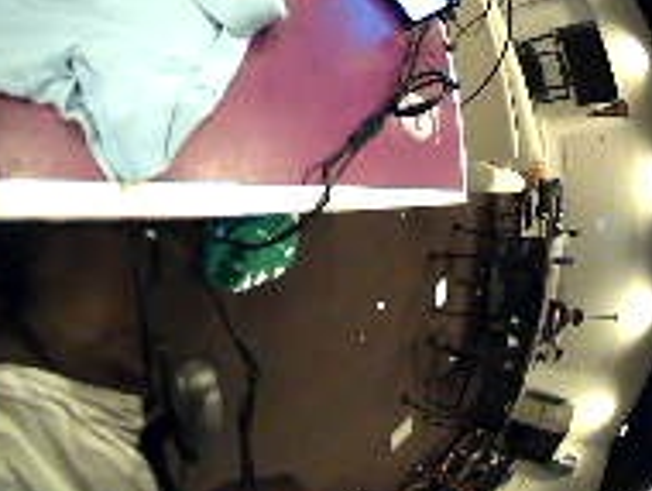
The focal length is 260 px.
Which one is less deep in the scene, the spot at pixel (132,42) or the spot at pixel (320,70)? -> spot at pixel (132,42)
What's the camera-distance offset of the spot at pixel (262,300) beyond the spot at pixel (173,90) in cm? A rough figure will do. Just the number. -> 96
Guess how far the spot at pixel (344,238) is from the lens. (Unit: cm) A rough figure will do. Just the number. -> 135
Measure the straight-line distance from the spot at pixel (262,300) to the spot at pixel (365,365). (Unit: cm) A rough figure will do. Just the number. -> 89
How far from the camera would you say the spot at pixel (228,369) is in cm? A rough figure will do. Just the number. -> 107
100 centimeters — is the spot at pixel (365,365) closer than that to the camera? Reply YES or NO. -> NO
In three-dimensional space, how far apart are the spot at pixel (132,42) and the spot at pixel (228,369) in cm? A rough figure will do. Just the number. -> 121
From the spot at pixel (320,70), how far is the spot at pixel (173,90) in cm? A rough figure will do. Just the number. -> 16
